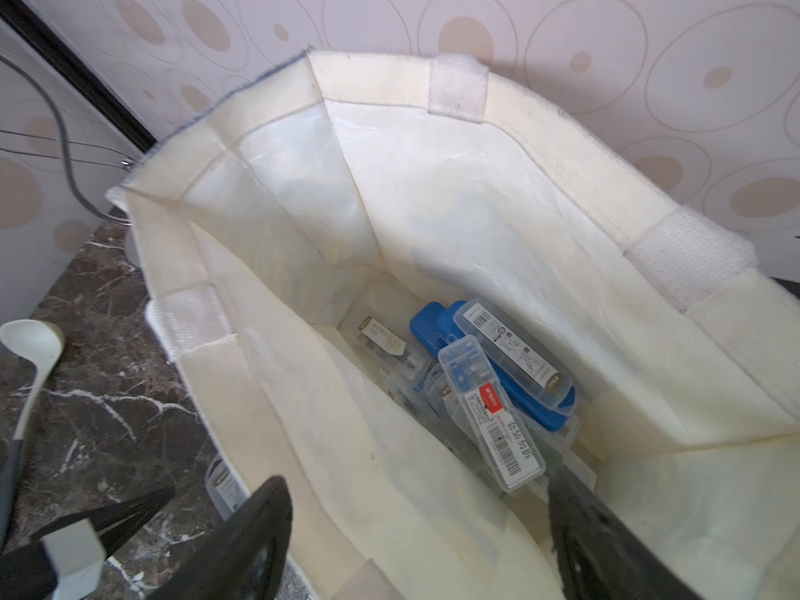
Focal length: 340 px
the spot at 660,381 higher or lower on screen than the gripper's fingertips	Higher
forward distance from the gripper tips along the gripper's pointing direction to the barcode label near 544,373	193 millimeters
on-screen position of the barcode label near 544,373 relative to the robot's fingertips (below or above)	Above
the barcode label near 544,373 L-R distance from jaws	Right 118 millimeters
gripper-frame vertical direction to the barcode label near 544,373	Down
